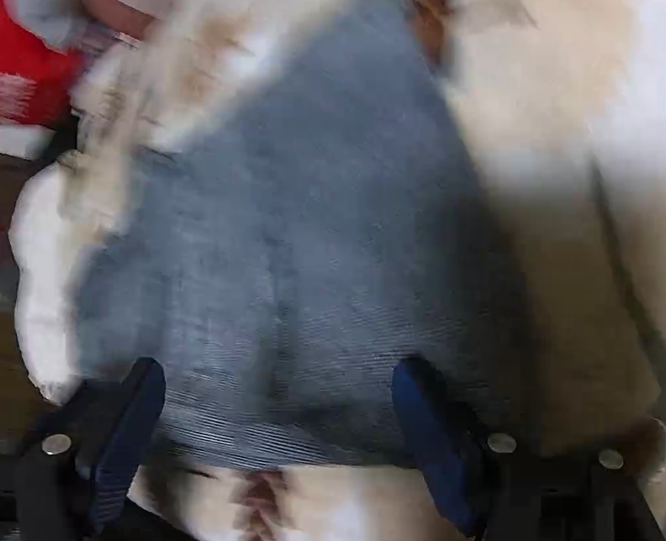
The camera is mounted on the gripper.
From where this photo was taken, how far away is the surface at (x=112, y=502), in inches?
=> 2.7
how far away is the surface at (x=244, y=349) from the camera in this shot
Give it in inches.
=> 6.6
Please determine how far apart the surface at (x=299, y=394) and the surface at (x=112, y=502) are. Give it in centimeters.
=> 8.4
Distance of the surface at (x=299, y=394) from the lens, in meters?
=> 0.144
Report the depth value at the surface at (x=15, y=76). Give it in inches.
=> 21.5
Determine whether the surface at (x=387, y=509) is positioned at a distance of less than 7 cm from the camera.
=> No
